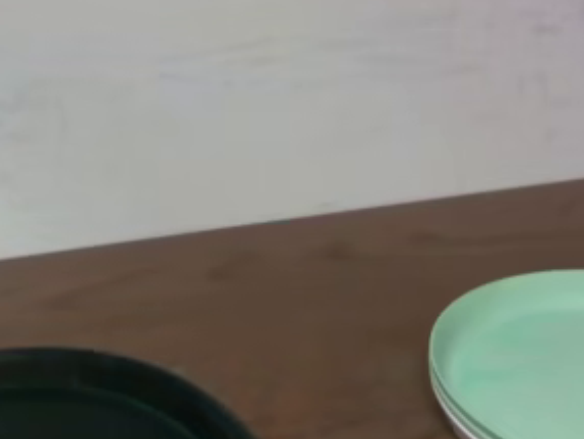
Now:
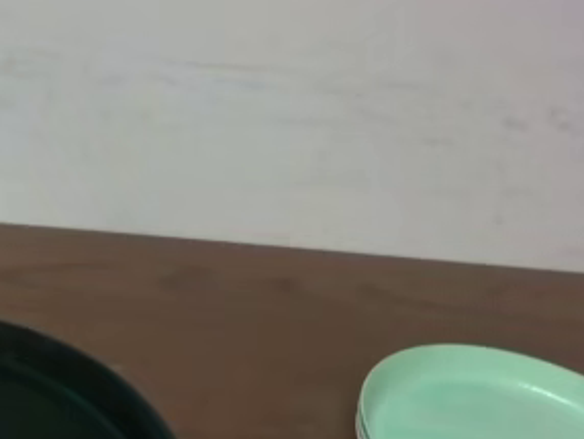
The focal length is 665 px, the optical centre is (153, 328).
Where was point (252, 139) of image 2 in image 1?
[270, 115]
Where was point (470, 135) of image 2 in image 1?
[497, 55]
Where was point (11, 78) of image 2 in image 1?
[24, 113]
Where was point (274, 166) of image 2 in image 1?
[299, 136]
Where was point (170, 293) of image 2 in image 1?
[220, 285]
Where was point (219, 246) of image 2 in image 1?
[261, 227]
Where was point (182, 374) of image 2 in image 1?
[245, 363]
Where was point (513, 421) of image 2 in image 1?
out of view
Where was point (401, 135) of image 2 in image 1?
[423, 73]
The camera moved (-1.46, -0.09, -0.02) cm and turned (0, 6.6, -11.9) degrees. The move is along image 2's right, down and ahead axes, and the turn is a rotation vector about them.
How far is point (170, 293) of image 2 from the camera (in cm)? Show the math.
In image 1: (220, 285)
Lens distortion: small
With the camera's turn undone = (220, 285) rotated by (0, -6.6, 11.9) degrees = (151, 292)
Parallax in x = 151 - 170 = -19 px
Pixels from centre = 151 - 153 = -2 px
Depth = (focal length * move right - pixels from centre * move ahead) / parallax = (665 * (-1.46) - (-2) * (-0.02)) / (-19) = (-970.9 - 0.04) / (-19) = -970.94 / (-19) = 51.1 cm
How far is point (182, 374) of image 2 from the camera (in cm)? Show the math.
In image 1: (245, 363)
Lens distortion: small
With the camera's turn undone = (245, 363) rotated by (0, -6.6, 11.9) degrees = (159, 373)
Parallax in x = 159 - 182 = -23 px
Pixels from centre = 159 - 153 = 6 px
Depth = (focal length * move right - pixels from centre * move ahead) / parallax = (665 * (-1.46) - 6 * (-0.02)) / (-23) = (-970.9 - (-0.12)) / (-23) = -970.78 / (-23) = 42.2 cm
